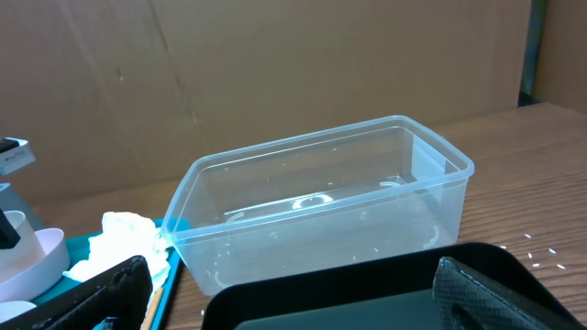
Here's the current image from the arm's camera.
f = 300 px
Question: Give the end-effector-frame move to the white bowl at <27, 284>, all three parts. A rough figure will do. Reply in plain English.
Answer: The move is 32 centimeters left, 21 centimeters down and 19 centimeters forward.

